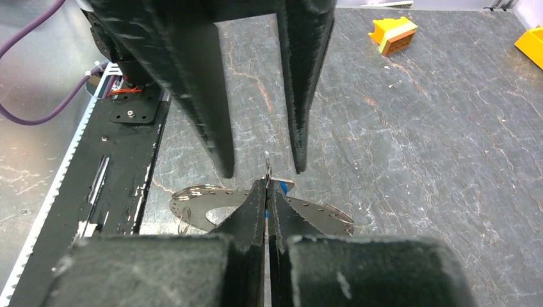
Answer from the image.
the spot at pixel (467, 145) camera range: 424mm
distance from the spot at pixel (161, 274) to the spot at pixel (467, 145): 505mm
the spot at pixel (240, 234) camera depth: 79mm
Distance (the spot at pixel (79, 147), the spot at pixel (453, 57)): 667mm
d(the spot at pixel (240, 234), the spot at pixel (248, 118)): 374mm
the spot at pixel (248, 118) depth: 443mm
